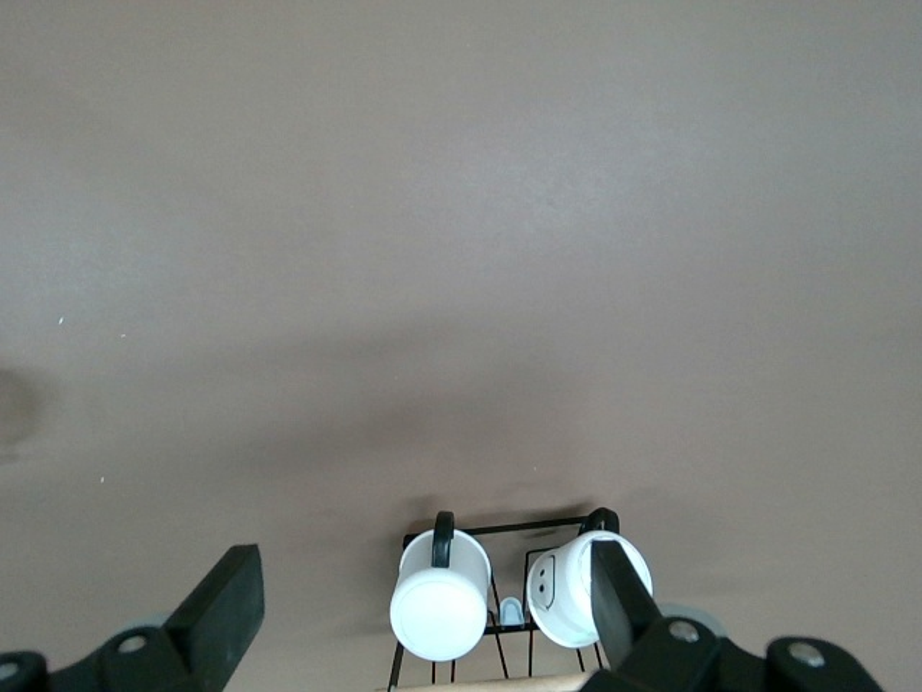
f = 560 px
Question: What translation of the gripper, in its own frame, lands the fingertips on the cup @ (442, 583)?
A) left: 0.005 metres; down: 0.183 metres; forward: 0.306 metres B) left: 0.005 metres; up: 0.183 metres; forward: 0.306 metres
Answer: A

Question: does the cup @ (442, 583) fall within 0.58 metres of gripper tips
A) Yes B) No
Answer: A

